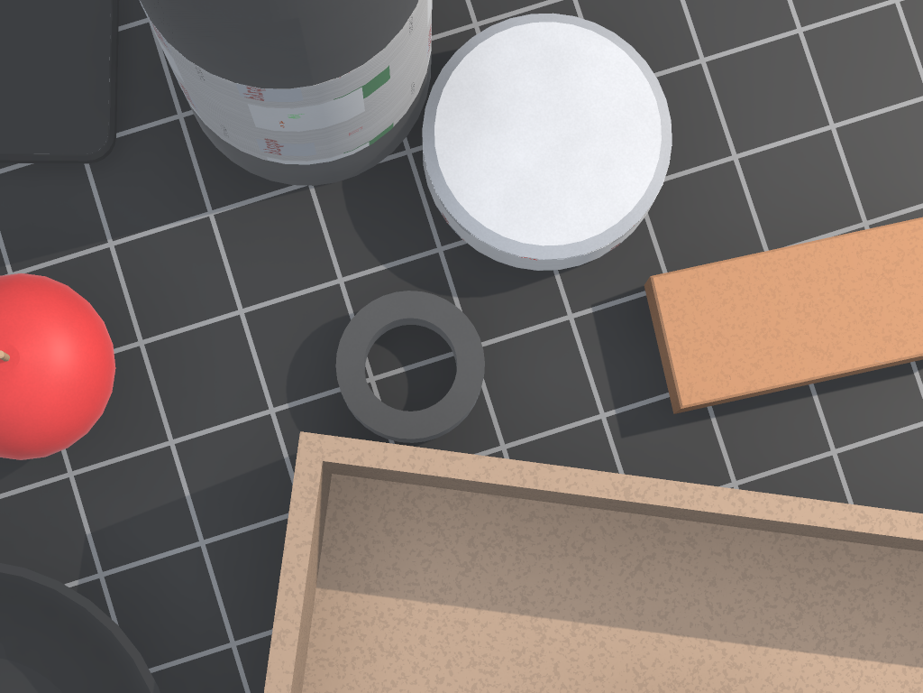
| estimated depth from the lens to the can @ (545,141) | 789 mm |
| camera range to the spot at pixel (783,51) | 830 mm |
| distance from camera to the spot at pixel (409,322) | 811 mm |
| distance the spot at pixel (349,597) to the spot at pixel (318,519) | 54 mm |
